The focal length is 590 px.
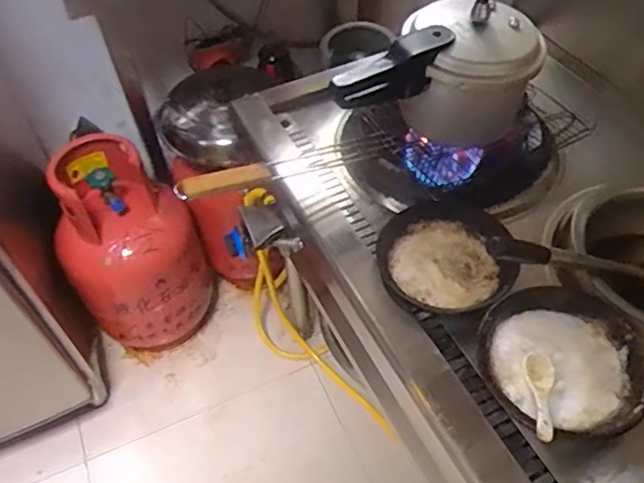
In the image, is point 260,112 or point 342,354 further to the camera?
point 342,354

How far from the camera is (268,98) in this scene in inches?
41.69

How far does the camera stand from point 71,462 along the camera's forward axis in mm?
1478

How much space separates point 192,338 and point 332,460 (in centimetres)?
53.6

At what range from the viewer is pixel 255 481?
1458mm

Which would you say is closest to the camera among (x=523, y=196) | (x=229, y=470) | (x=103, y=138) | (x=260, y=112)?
(x=523, y=196)

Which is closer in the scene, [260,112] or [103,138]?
[260,112]

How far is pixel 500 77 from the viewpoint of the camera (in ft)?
2.656

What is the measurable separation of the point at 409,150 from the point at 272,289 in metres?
0.798

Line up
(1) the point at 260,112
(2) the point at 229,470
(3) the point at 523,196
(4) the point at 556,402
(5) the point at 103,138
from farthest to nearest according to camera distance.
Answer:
(2) the point at 229,470, (5) the point at 103,138, (1) the point at 260,112, (3) the point at 523,196, (4) the point at 556,402

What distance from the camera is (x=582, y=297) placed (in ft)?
2.413

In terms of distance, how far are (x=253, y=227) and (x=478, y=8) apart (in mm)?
458

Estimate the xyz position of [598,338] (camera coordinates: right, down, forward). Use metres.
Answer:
(0.338, 0.119, 0.721)

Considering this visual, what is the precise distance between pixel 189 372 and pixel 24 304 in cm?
58.8

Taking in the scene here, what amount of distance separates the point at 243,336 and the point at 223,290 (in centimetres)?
18.8

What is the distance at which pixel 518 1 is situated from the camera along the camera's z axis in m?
1.379

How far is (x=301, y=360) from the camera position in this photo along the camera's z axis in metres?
1.647

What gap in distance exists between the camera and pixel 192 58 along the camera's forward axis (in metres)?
1.902

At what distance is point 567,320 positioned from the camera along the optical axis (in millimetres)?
733

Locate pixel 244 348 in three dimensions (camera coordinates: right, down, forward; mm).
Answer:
(-223, 307, 1689)

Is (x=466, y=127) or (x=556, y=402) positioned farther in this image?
(x=466, y=127)

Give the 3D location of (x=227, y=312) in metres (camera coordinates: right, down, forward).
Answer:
(-0.293, 0.220, 1.831)

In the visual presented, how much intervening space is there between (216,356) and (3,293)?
0.693m
